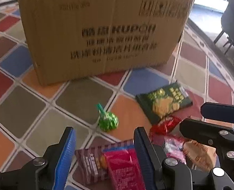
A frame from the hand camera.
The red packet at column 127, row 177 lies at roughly 166 mm from the camera.
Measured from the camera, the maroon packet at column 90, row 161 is 180 mm away.
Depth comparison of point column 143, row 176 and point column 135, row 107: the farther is point column 135, row 107.
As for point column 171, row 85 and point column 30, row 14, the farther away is point column 171, row 85.
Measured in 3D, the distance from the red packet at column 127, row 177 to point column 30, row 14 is 201 mm.
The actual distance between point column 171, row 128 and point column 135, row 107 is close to 63 mm.
